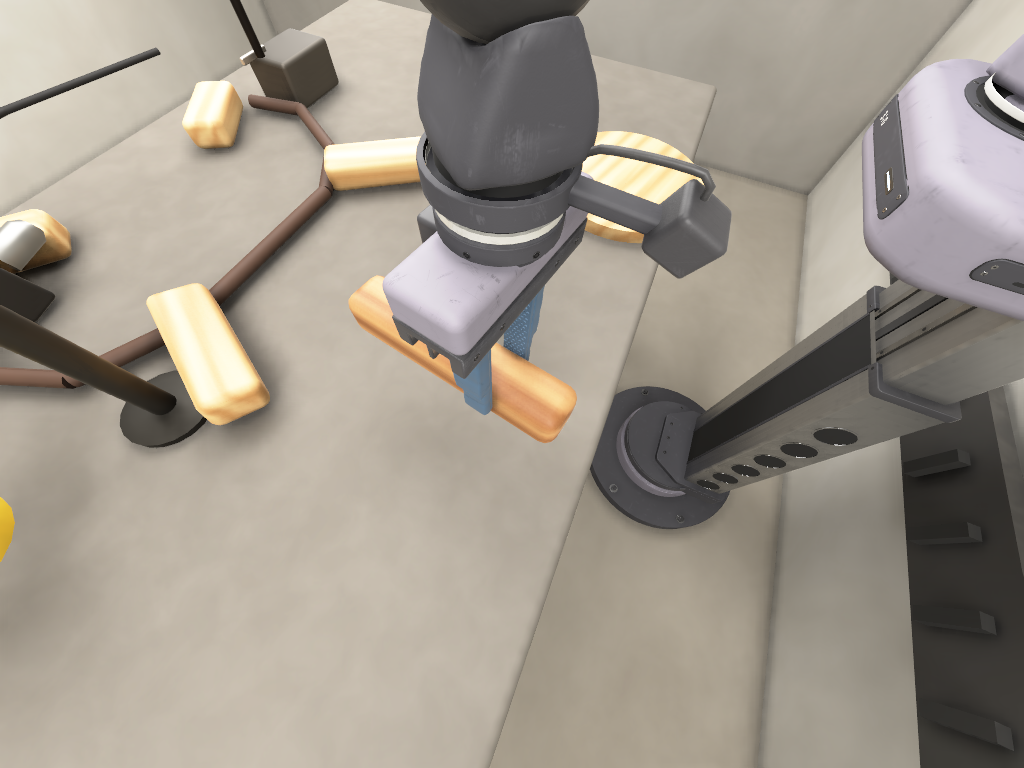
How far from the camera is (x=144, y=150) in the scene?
0.66m

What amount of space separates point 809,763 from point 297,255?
143.1 centimetres

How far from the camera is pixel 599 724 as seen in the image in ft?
3.03

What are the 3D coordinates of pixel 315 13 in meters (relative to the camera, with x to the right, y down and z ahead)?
(-1.167, -2.200, 2.154)

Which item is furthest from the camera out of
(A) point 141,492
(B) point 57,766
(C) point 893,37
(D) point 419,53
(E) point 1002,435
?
(C) point 893,37

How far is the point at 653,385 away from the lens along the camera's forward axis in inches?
53.88

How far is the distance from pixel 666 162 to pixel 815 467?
1.35 m

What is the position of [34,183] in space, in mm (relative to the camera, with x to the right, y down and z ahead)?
(-2196, -922, 1668)

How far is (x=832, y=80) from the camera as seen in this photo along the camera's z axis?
153.7 cm

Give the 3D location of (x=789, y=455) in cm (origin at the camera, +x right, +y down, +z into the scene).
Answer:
(56.5, 14.6, 73.9)

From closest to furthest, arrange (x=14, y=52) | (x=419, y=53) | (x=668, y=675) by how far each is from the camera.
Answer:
(x=419, y=53), (x=668, y=675), (x=14, y=52)

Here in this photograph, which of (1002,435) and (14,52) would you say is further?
(14,52)

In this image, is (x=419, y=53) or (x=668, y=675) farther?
(x=668, y=675)

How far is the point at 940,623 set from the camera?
598mm

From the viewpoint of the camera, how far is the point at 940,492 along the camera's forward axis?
0.70m

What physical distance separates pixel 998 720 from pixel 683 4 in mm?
2312

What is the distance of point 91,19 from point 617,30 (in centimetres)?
239.2

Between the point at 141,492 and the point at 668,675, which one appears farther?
the point at 668,675

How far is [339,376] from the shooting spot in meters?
0.48

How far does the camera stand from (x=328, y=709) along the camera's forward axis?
1.074 feet

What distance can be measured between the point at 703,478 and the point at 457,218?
1.06 meters

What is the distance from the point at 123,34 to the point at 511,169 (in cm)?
295.5

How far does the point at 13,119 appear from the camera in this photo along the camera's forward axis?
155.0 cm
